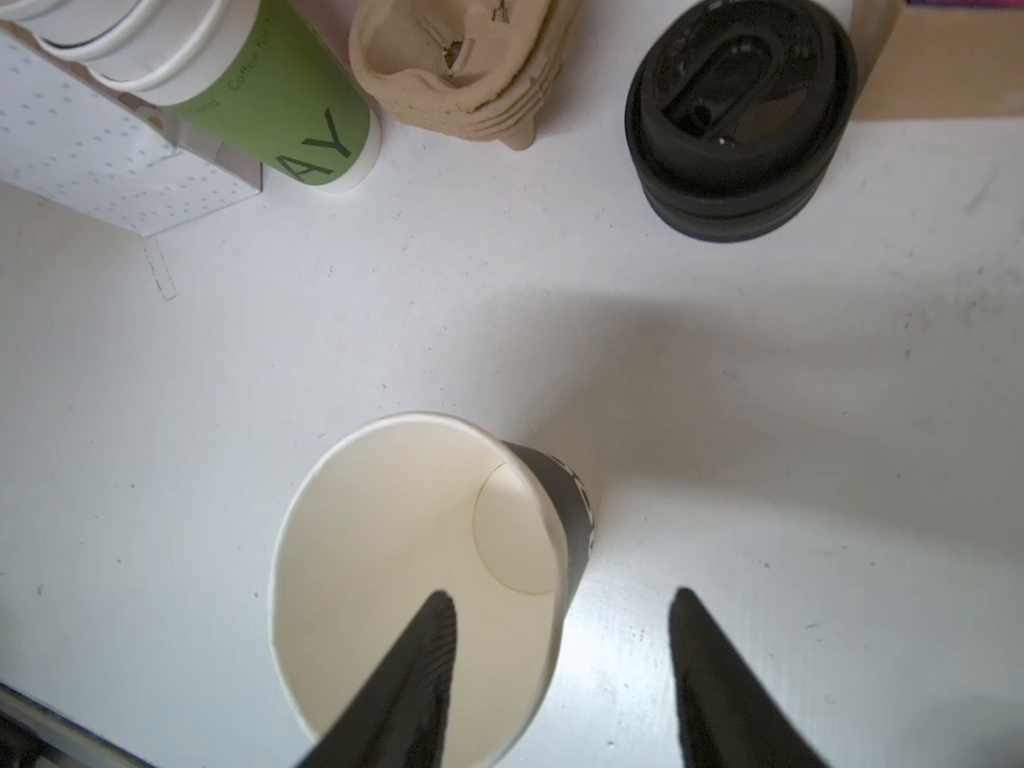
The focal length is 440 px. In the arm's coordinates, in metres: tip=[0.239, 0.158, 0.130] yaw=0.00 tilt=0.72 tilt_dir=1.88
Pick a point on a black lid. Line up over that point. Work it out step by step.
Black lid: pixel (742, 87)
Going straight down, the gripper lands at: (622, 533)
Error right in the image ≈ 0.060 m
Error up in the image ≈ 0.169 m
Image right, in the arm's axes = (cos(yaw), sin(yaw)) = (cos(0.00), sin(0.00)) = (1.000, 0.000)
Image up, in the arm's axes = (-sin(yaw), cos(yaw)) = (0.000, 1.000)
Move = error right × image right + error up × image up = 0.060 × (1.000, 0.000) + 0.169 × (0.000, 1.000) = (0.060, 0.169) m
Target = tip + move = (0.239, 0.158) + (0.060, 0.169) = (0.299, 0.327) m
Length of the move = √(0.060² + 0.169²) = 0.179 m
Already lined up (within 0.02 m)? 0.179 ≥ 0.02, so no
